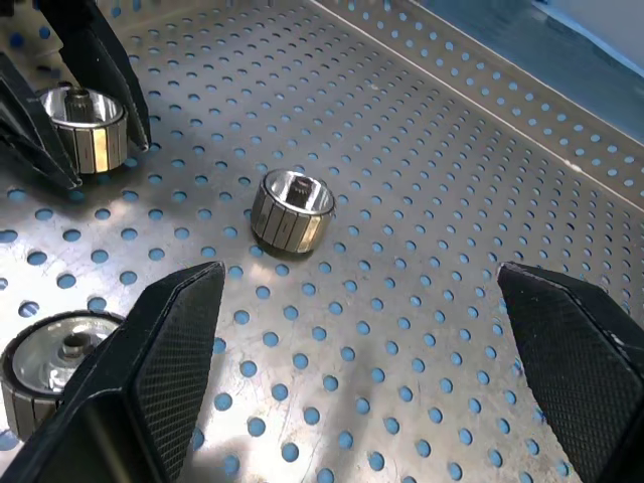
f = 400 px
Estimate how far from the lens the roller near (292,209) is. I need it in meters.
0.168 m.

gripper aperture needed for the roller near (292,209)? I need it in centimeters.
3.5 cm.

